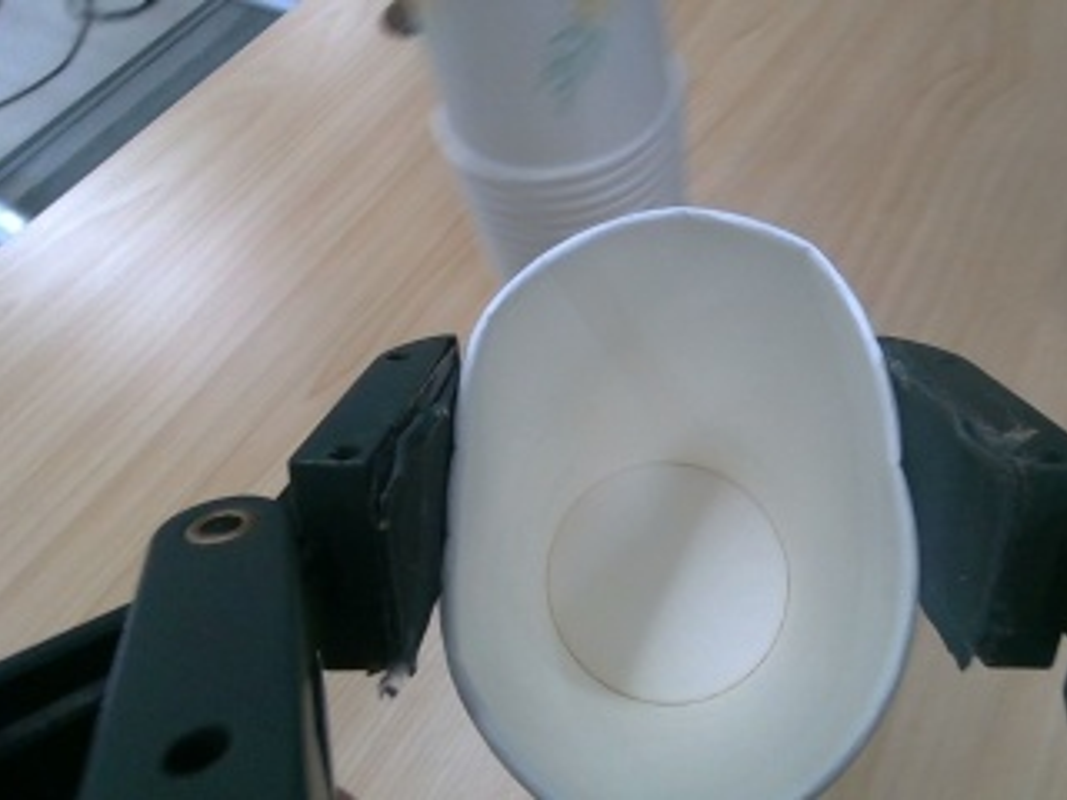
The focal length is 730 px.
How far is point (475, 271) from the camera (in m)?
0.31
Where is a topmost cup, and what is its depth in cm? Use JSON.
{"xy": [548, 65], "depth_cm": 17.0}
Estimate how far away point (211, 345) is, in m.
0.31
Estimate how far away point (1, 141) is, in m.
1.48
